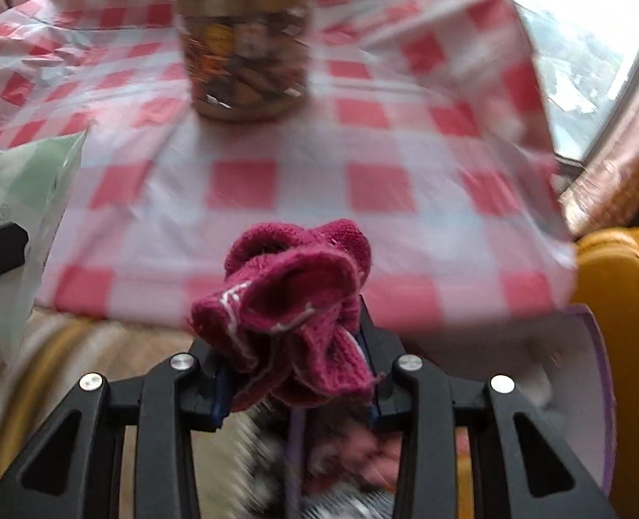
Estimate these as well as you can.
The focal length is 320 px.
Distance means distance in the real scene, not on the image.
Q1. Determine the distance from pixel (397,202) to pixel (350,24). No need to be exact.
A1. 34 cm

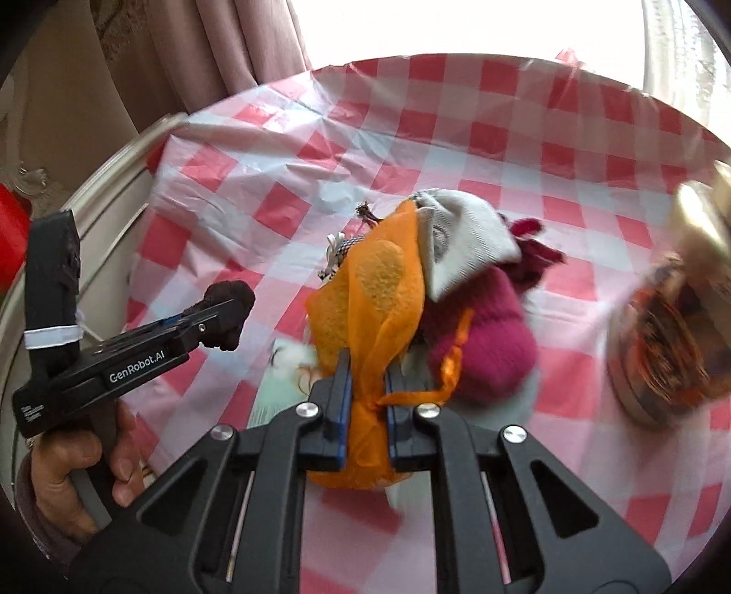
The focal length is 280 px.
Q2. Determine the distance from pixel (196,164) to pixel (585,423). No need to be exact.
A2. 44 cm

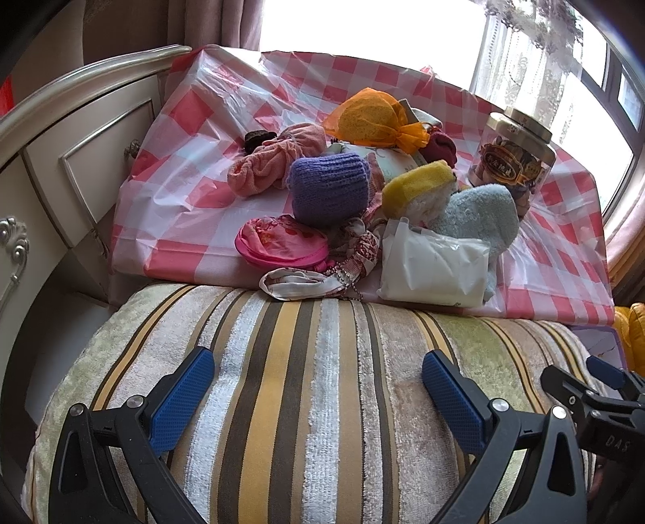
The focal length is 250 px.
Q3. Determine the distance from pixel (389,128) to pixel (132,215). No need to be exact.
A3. 28 cm

